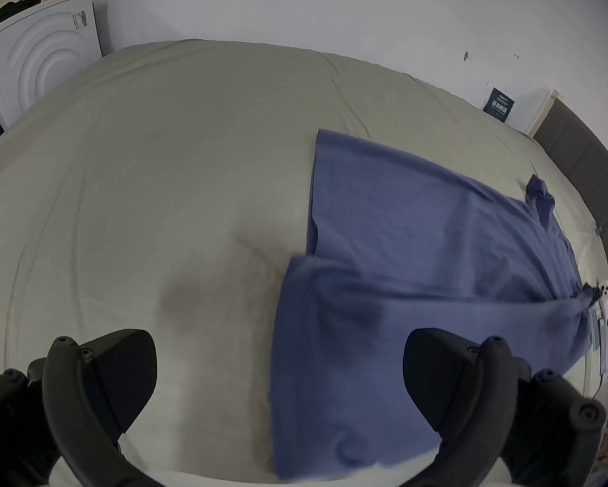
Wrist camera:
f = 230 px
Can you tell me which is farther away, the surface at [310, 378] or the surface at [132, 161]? The surface at [132, 161].
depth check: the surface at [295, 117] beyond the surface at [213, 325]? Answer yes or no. Yes.
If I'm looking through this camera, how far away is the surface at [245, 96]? 302 mm.
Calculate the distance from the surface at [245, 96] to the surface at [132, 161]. 204 mm.
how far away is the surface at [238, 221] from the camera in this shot 185 mm.
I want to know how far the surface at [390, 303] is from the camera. 174 mm.
